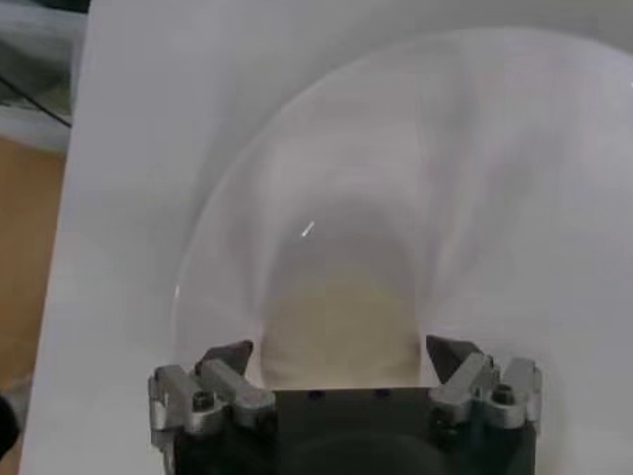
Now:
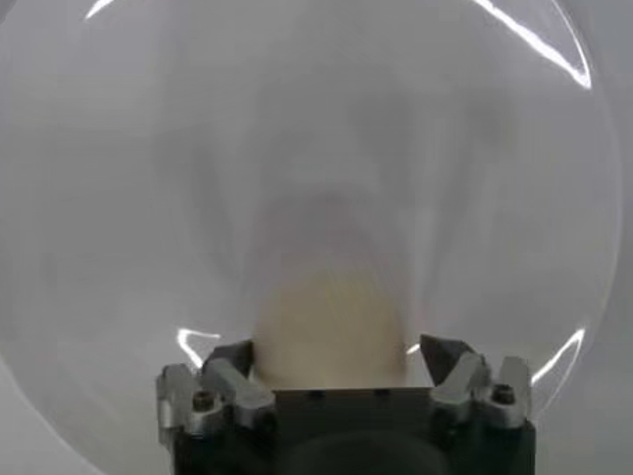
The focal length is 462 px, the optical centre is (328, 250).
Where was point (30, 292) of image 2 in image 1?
hidden
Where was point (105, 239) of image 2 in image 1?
[288, 345]
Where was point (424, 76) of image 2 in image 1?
[625, 250]
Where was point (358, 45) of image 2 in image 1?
[566, 208]
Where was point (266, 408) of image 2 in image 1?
on the gripper
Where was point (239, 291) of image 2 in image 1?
hidden
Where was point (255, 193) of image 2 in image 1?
[434, 329]
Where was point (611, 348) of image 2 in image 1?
out of view
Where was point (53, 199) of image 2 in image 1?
[251, 300]
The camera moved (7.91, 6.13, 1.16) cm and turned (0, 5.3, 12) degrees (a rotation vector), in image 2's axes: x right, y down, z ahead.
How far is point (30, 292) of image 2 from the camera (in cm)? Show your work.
In image 1: hidden, so can't triangulate
Depth by eye ~ 22.0 cm
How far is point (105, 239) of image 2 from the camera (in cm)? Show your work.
In image 1: (288, 345)
Lens distortion: small
Without the rotation = (288, 345) rotated by (0, -5.3, -12) degrees = (266, 357)
Disparity in x = 266 - 105 = 161 px
Pixels from centre = 266 - 328 = -62 px
Depth = (focal length * move right - pixels from centre * move ahead) / disparity = (462 * 7.91 - (-62) * 1.16) / 161 = (3654.42 - (-71.92)) / 161 = 3726.34 / 161 = 23.1 cm
